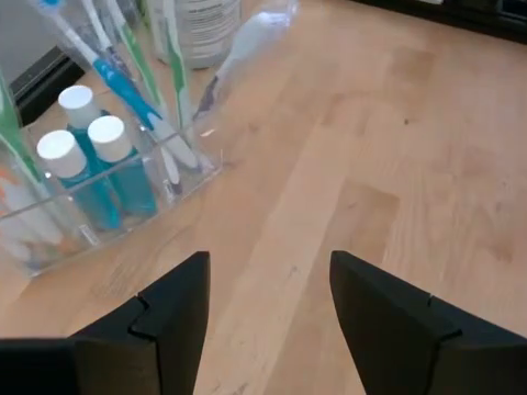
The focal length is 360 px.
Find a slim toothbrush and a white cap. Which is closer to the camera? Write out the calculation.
Slim toothbrush: pixel (116, 80), depth: about 23.6 cm
White cap: pixel (60, 153), depth: about 20.9 cm
Depths: 20.9 < 23.6
Closer: white cap
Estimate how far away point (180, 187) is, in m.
0.297
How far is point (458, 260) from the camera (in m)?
0.273
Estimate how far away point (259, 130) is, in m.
0.344
